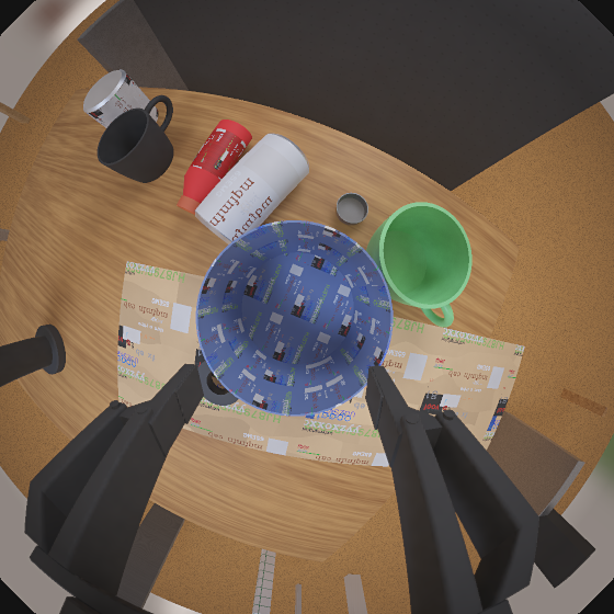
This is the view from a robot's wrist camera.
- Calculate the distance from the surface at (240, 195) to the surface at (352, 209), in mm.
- 133 millimeters
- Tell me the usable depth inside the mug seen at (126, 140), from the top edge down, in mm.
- 77 millimeters
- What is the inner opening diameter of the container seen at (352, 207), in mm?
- 35 millimeters
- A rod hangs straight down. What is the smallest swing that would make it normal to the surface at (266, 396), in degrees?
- 89 degrees
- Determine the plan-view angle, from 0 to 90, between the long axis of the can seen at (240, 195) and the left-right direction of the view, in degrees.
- 49 degrees
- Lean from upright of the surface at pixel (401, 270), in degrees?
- 90 degrees
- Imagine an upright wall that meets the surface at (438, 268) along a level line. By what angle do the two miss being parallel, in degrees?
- 7 degrees
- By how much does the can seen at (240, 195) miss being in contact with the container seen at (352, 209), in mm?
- 45 millimeters
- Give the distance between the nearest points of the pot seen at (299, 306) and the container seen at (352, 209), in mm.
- 47 millimeters
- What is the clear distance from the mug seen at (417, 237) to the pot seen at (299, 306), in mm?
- 12 millimeters
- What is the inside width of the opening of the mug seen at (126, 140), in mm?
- 77 millimeters
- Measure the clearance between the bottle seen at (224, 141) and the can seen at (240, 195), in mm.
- 5 millimeters
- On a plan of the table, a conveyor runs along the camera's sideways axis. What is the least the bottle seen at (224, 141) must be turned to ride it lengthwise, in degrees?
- 64 degrees
